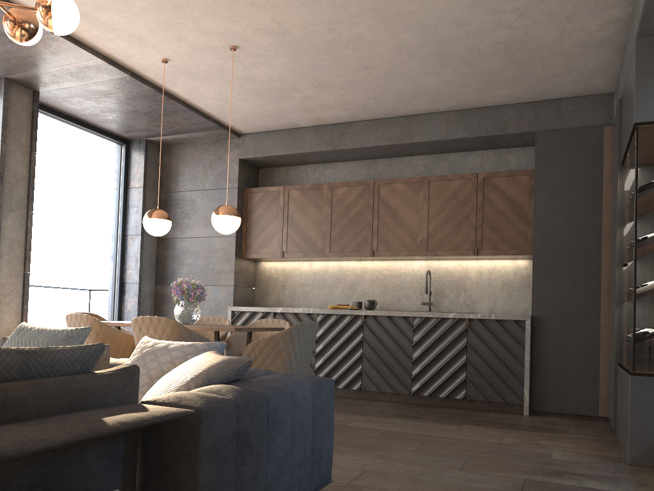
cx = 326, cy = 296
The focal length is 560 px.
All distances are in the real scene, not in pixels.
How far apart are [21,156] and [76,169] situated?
37.9 inches

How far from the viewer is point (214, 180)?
6.99 metres

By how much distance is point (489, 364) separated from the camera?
5519 mm

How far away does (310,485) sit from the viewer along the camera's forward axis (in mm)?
2526

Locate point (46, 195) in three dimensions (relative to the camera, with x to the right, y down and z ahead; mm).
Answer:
(-3019, -1095, 6065)

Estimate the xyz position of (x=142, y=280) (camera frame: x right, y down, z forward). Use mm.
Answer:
(-2316, -204, 7065)

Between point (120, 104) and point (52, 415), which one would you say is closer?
point (52, 415)

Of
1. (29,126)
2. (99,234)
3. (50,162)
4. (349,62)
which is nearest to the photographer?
(349,62)

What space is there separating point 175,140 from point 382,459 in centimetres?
517

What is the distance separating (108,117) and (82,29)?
1.93 metres

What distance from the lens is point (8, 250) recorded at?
5.38m

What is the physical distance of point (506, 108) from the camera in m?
5.65

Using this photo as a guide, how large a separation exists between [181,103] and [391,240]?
2.63m

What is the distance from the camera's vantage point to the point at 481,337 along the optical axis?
5566mm

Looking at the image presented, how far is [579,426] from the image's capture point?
486 centimetres

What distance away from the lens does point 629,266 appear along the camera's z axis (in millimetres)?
3886

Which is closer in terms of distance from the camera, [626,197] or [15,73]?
[626,197]

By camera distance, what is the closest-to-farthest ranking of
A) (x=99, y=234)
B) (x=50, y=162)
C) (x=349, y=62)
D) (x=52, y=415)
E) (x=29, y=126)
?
(x=52, y=415) < (x=349, y=62) < (x=29, y=126) < (x=50, y=162) < (x=99, y=234)

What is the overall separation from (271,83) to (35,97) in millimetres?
2370

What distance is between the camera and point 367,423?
4674 millimetres

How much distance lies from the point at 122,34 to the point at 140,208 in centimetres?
280

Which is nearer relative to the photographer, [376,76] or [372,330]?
[376,76]

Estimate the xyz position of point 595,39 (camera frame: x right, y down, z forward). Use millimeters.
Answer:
(2051, -1968, 4307)
